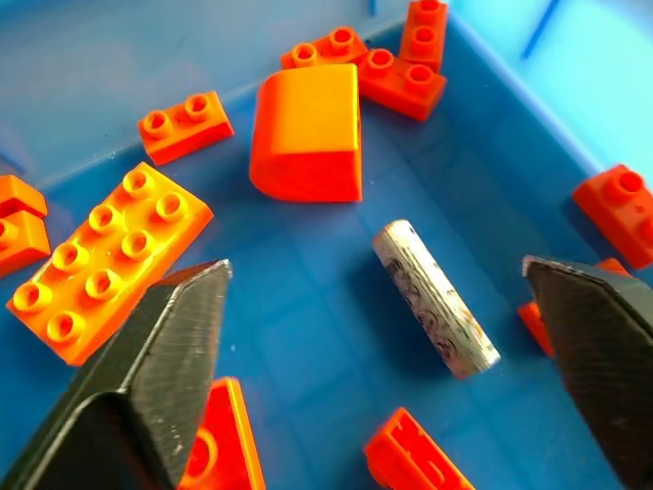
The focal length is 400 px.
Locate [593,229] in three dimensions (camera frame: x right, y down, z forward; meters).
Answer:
(0.088, -0.005, 0.129)

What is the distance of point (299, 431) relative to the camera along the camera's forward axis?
11.2cm

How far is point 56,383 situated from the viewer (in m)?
0.12

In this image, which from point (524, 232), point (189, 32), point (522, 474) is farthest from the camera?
point (189, 32)

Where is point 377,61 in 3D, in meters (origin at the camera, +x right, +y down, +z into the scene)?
(0.021, -0.069, 0.150)

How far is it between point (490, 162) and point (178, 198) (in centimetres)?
10.7

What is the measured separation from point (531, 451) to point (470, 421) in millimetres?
17

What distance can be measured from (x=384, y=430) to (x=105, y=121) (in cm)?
14.9

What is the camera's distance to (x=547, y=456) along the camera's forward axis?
10.6cm

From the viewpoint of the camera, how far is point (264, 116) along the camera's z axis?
121 millimetres

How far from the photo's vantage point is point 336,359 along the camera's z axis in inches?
4.72

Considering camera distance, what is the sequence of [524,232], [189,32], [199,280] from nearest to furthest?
[199,280]
[524,232]
[189,32]

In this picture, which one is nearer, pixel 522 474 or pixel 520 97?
pixel 522 474

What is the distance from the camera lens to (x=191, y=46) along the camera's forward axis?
165 mm

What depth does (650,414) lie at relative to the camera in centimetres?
6.0

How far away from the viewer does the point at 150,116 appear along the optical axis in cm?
14.2

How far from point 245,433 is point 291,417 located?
0.01 metres

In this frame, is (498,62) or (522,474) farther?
(498,62)

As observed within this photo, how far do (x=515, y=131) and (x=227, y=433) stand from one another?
135 mm

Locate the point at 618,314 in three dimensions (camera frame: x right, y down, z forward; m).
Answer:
(0.049, 0.012, 0.066)

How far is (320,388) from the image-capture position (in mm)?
117

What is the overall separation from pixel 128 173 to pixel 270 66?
7.0 cm

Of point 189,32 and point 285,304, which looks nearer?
point 285,304
